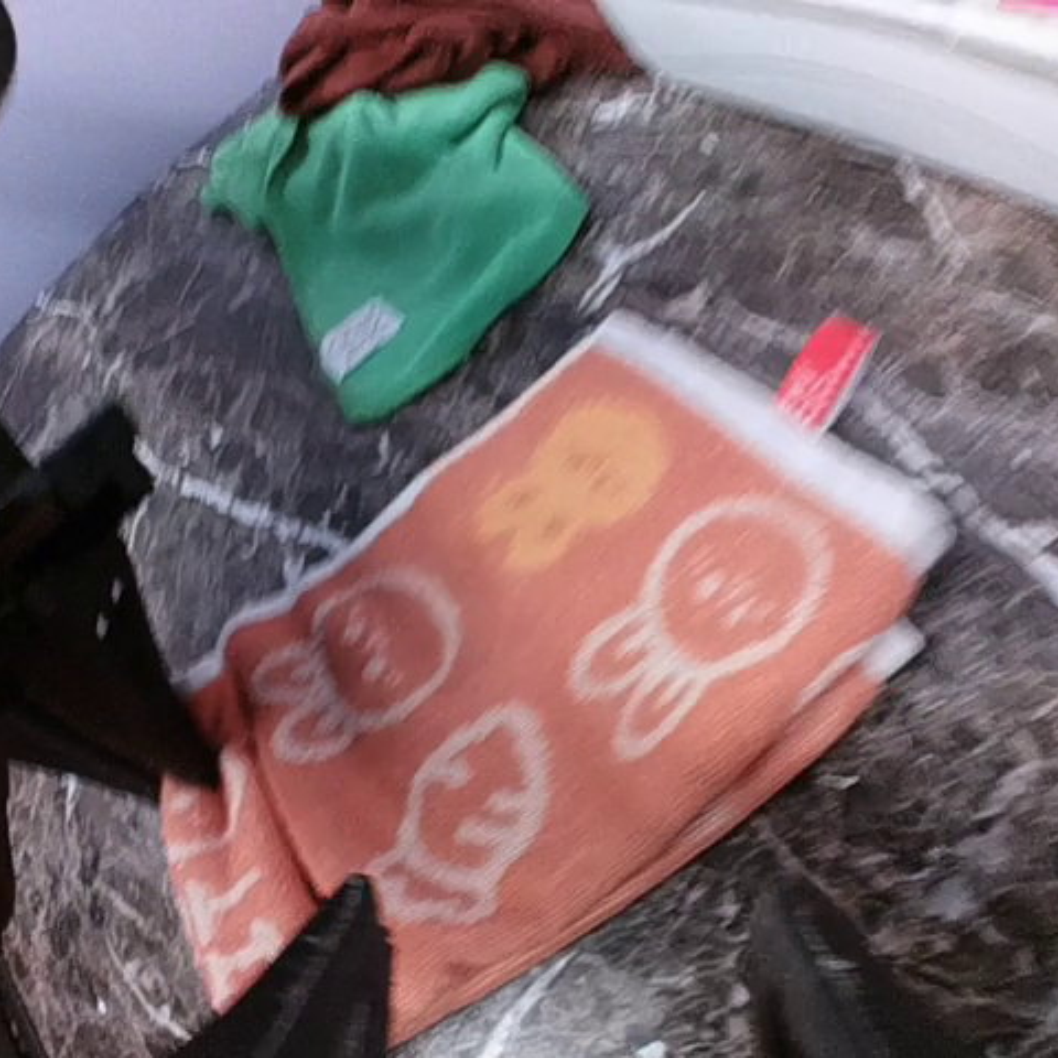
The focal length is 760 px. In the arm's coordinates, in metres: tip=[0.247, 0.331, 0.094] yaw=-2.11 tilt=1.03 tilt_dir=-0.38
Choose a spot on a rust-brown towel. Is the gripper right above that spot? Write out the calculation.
Rust-brown towel: at (366, 45)
Where the gripper would land: (662, 930)
Gap right in the image: about -0.110 m
Gap up in the image: about 0.378 m
Image right, in the arm's axes = (cos(yaw), sin(yaw)) = (cos(-2.11), sin(-2.11)) = (-0.513, -0.858)
Image up, in the arm's axes = (-sin(yaw), cos(yaw)) = (0.858, -0.513)
Move = gap right * image right + gap up * image up = -0.110 * (-0.513, -0.858) + 0.378 * (0.858, -0.513) = (0.381, -0.100) m
Target = tip + move = (0.247, 0.331) + (0.381, -0.100) = (0.628, 0.231) m
Length of the move = sqrt(0.381^2 + (-0.100)^2) = 0.394 m
Lined up (within 0.02 m)? 0.394 >= 0.02, so no
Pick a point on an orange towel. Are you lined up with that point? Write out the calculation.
Orange towel: at (627, 611)
Where the gripper would land: (662, 930)
Gap right in the image: about -0.003 m
Gap up in the image: about 0.076 m
Image right, in the arm's axes = (cos(yaw), sin(yaw)) = (cos(-2.11), sin(-2.11)) = (-0.513, -0.858)
Image up, in the arm's axes = (-sin(yaw), cos(yaw)) = (0.858, -0.513)
Move = gap right * image right + gap up * image up = -0.003 * (-0.513, -0.858) + 0.076 * (0.858, -0.513) = (0.067, -0.036) m
Target = tip + move = (0.247, 0.331) + (0.067, -0.036) = (0.314, 0.295) m
Length of the move = sqrt(0.067^2 + (-0.036)^2) = 0.076 m
Lined up (within 0.02 m)? 0.076 >= 0.02, so no
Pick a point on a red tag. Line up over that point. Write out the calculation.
Red tag: at (827, 369)
Where the gripper would land: (662, 930)
Gap right in the image: about 0.058 m
Gap up in the image: about 0.133 m
Image right, in the arm's axes = (cos(yaw), sin(yaw)) = (cos(-2.11), sin(-2.11)) = (-0.513, -0.858)
Image up, in the arm's axes = (-sin(yaw), cos(yaw)) = (0.858, -0.513)
Move = gap right * image right + gap up * image up = 0.058 * (-0.513, -0.858) + 0.133 * (0.858, -0.513) = (0.084, -0.118) m
Target = tip + move = (0.247, 0.331) + (0.084, -0.118) = (0.331, 0.213) m
Length of the move = sqrt(0.084^2 + (-0.118)^2) = 0.145 m
Lined up before the move (within 0.02 m)? 0.145 >= 0.02, so no
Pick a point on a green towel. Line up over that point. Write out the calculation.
Green towel: at (417, 214)
Where the gripper would land: (662, 930)
Gap right in the image: about -0.084 m
Gap up in the image: about 0.271 m
Image right, in the arm's axes = (cos(yaw), sin(yaw)) = (cos(-2.11), sin(-2.11)) = (-0.513, -0.858)
Image up, in the arm's axes = (-sin(yaw), cos(yaw)) = (0.858, -0.513)
Move = gap right * image right + gap up * image up = -0.084 * (-0.513, -0.858) + 0.271 * (0.858, -0.513) = (0.276, -0.067) m
Target = tip + move = (0.247, 0.331) + (0.276, -0.067) = (0.523, 0.264) m
Length of the move = sqrt(0.276^2 + (-0.067)^2) = 0.284 m
Lined up before the move (within 0.02 m)? 0.284 >= 0.02, so no
